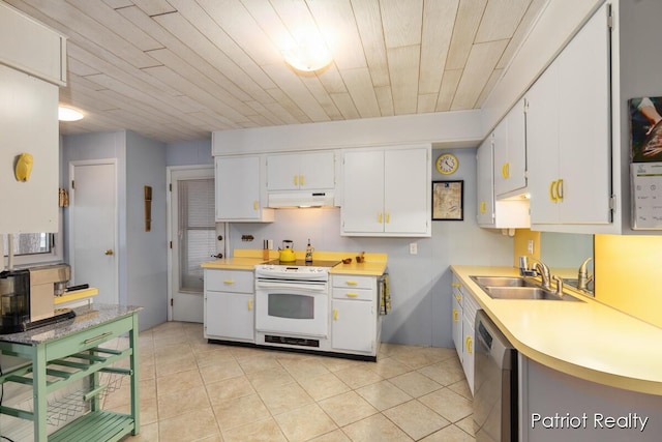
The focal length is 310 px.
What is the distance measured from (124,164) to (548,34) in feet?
13.7

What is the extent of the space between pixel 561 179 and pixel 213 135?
350 centimetres

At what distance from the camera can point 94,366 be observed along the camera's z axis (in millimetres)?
1745

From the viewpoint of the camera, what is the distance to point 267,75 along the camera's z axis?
2314 millimetres

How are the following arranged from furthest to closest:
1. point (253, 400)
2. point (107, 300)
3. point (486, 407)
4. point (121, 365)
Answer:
point (107, 300)
point (121, 365)
point (253, 400)
point (486, 407)

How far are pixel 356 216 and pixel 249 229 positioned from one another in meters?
1.49

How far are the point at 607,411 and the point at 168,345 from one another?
3.75 metres

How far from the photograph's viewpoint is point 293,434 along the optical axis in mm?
2043

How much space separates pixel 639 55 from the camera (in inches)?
43.2

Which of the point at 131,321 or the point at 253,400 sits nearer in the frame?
the point at 131,321

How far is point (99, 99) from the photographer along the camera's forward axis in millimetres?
2789

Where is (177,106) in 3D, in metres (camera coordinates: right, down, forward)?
(-1.44, -1.08, 2.94)

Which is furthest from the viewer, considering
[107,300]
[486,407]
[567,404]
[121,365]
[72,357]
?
[107,300]

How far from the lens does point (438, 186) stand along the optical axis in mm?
3479

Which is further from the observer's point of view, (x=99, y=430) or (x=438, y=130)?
(x=438, y=130)

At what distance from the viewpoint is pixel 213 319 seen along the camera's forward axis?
350 cm

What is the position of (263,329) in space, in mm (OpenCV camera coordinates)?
(-713, 1143, 3303)

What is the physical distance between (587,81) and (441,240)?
235 cm

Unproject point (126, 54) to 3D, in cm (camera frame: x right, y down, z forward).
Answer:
(-132, -108, 203)

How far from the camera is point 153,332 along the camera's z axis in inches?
153

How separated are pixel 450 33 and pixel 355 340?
102 inches

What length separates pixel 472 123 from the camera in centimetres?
306

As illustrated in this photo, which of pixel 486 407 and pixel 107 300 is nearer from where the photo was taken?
pixel 486 407
